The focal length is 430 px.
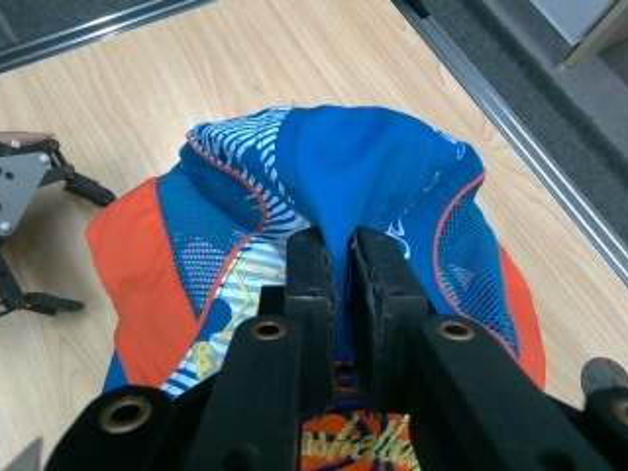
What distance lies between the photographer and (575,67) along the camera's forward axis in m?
1.340

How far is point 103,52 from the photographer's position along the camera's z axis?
0.443 meters

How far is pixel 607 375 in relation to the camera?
38.5 cm

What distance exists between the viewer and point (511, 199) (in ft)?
1.440

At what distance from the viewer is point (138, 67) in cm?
44.1

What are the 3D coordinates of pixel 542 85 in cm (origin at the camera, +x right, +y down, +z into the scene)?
(69.0, -45.4, 130.1)

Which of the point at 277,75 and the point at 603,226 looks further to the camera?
the point at 603,226

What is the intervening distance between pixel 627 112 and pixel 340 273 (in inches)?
61.60

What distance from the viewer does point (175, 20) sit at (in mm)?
470

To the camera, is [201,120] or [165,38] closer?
[201,120]

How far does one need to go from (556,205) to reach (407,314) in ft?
1.438

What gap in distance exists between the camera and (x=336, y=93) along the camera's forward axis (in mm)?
461

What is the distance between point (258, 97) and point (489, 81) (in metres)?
1.071

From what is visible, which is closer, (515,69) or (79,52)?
(79,52)

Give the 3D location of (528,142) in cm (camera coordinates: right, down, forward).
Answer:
(60.6, -26.3, 121.7)

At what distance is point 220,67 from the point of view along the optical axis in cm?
45.4

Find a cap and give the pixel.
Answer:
[348, 177]

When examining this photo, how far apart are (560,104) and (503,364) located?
146.4cm
